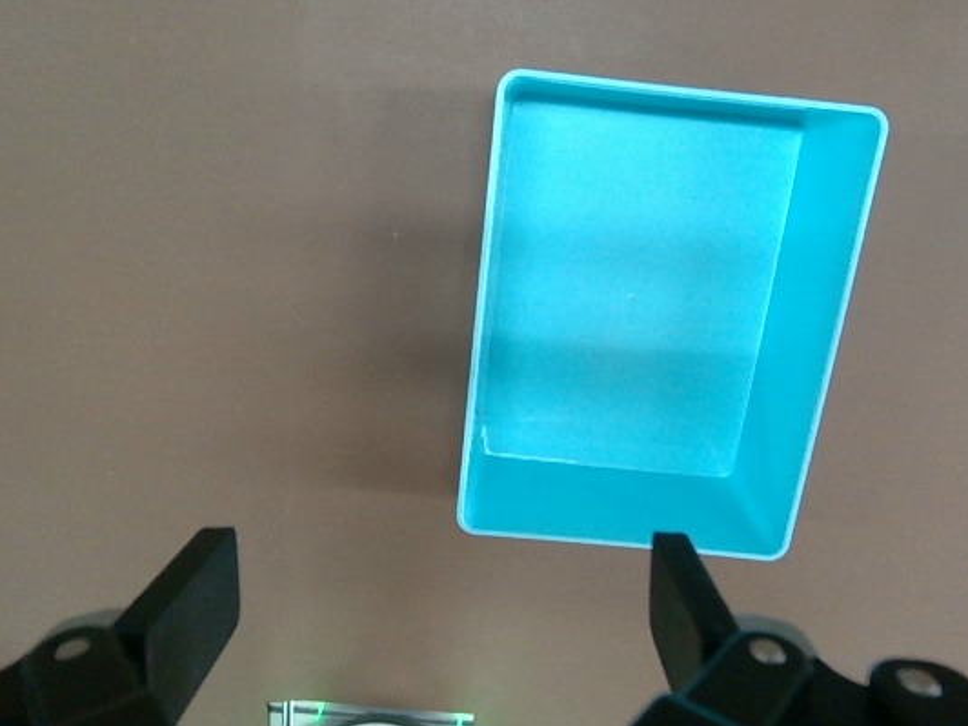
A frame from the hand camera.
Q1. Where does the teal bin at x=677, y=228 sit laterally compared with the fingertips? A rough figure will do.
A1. 6 inches to the right

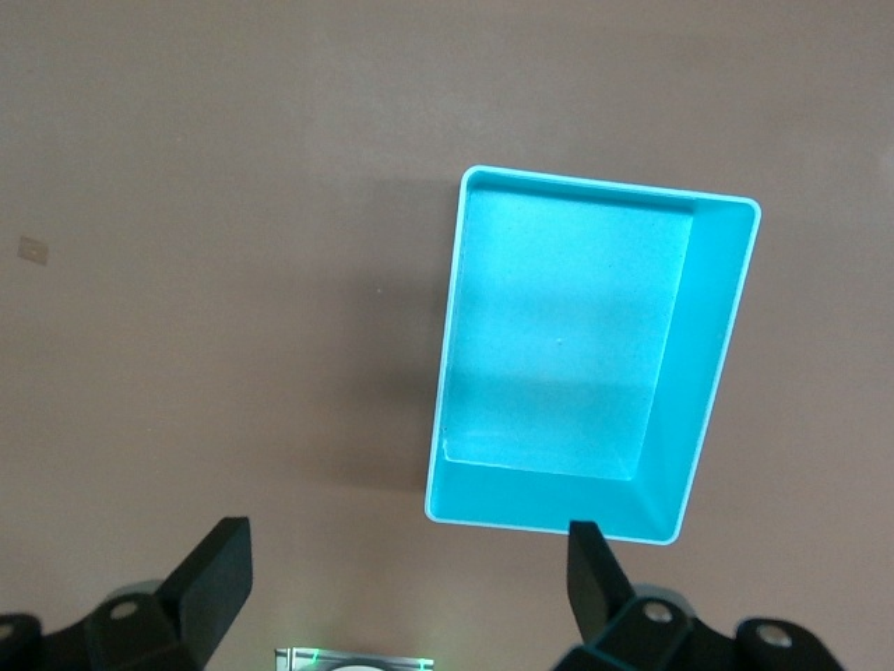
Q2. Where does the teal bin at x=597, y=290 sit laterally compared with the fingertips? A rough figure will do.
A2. 6 inches to the right

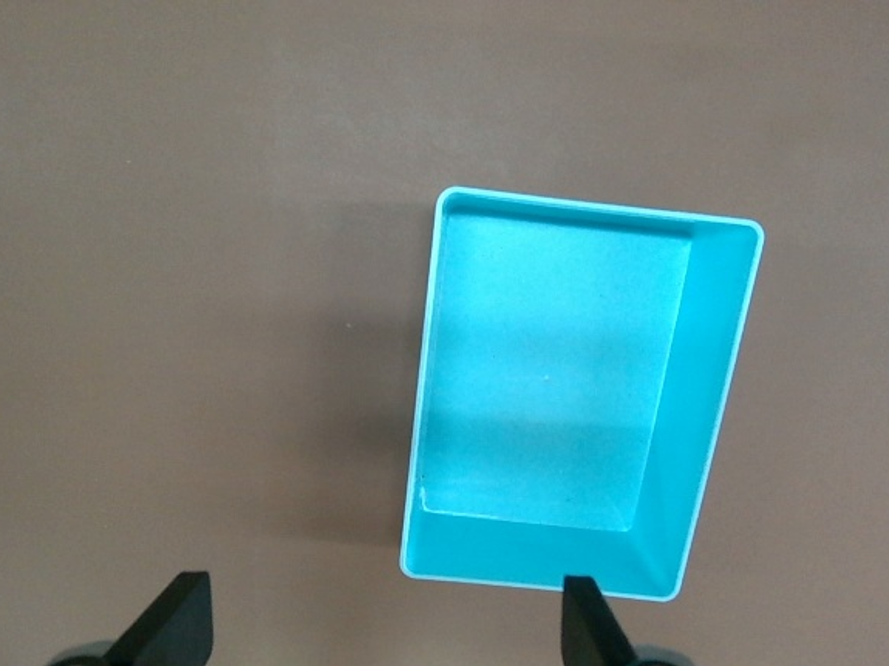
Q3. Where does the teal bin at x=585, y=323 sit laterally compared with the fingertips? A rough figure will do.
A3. 6 inches to the right

